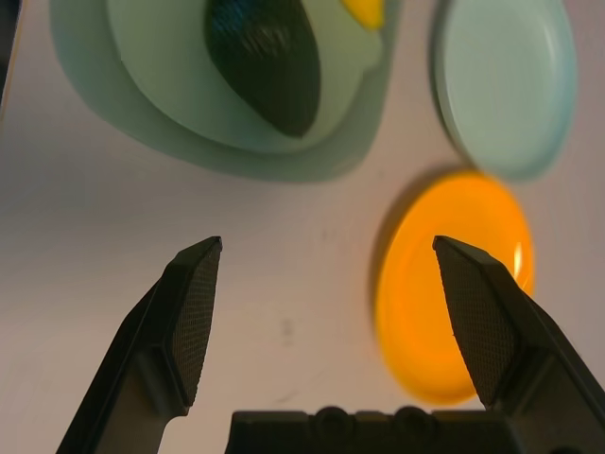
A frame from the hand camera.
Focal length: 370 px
How far does point 463,313 lie from the point of view of this shot in mm? No need to be exact.
=> Approximately 107mm.
Which of point 584,387 and point 484,323 is at the front, depth-wise?
=> Point 584,387, I think.
In this image, which is closer: point 197,315 or point 557,312?
=> Looks like point 197,315.
For this image, determine the depth of point 555,392. (in mm) No need to be exact.
=> Roughly 73mm.
Along the viewing direction, how far away is point 329,428 in mm? No need to be exact.
=> Roughly 61mm from the viewpoint.
